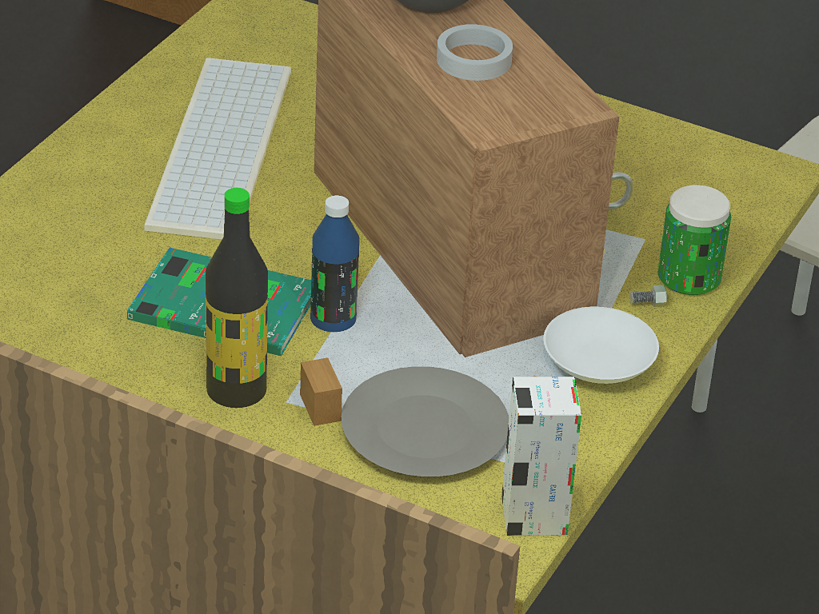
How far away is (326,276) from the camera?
3.10 metres

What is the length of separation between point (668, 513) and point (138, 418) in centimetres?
167.5

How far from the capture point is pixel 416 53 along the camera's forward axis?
309.0 cm

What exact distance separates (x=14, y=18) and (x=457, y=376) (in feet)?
8.87

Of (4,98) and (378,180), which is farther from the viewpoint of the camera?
(4,98)

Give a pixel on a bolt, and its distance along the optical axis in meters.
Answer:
(650, 296), 3.214 meters

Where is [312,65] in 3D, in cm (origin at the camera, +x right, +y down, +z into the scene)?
(-14.8, -36.7, 365.8)

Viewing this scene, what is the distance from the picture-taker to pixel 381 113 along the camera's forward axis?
3.16 meters

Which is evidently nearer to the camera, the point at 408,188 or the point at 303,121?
the point at 408,188

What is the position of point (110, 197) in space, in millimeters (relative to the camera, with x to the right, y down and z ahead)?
(-417, -154, 3365)

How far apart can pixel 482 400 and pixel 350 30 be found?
532 mm

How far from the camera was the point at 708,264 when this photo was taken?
3.21m

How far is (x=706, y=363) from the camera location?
442.8 cm

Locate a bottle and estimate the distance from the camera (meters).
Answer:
(334, 269), 3.086 meters

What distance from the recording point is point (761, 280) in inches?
190.27

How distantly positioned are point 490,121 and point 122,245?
0.60m

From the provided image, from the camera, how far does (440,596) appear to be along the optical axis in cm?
272.8

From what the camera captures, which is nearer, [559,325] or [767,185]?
[559,325]

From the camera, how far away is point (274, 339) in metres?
3.11
